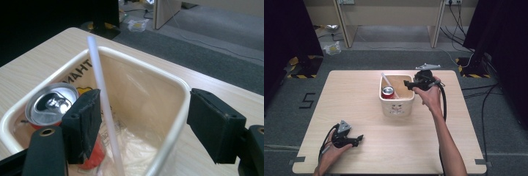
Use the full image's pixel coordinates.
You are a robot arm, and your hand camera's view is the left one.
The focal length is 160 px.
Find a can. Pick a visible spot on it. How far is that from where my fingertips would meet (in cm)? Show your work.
Where the fingertips would meet: at (142, 97), depth ≈ 11.2 cm
Can: at (54, 105), depth ≈ 16.3 cm
Forward = object depth − fingertip depth = 16.3 − 11.2 = 5.1 cm
Right of the fingertips ≈ -8.7 cm
Down from the fingertips ≈ 1.1 cm
Straight-line distance = √(forward² + right² + down²) = √(5.1² + (-8.7)² + 1.1²) = 10.1 cm
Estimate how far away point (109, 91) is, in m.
0.283
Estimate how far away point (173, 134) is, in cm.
13.9
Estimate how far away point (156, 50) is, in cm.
148.9
